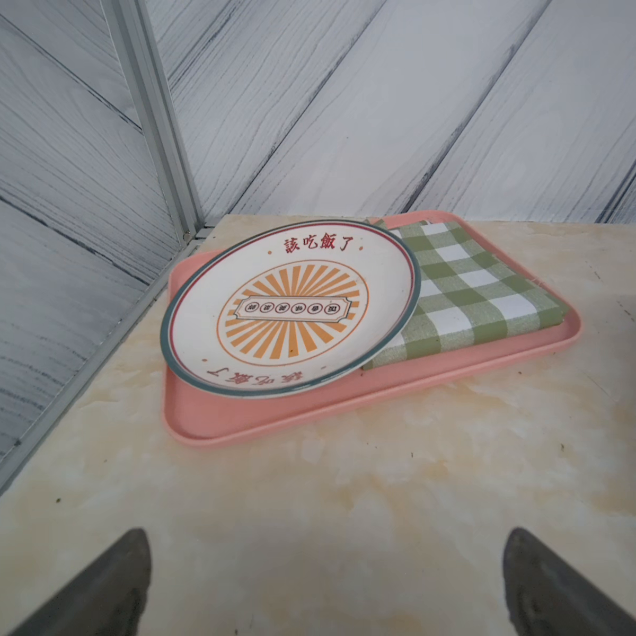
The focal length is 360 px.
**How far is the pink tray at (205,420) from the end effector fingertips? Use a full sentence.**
The Euclidean distance from the gripper fingertips to the pink tray at (205,420) is 14.5 cm.

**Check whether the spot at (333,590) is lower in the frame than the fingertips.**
Yes.

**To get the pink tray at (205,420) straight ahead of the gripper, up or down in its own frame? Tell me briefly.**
Go down.

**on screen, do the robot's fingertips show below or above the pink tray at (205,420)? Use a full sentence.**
The robot's fingertips appear below the pink tray at (205,420) in the picture.

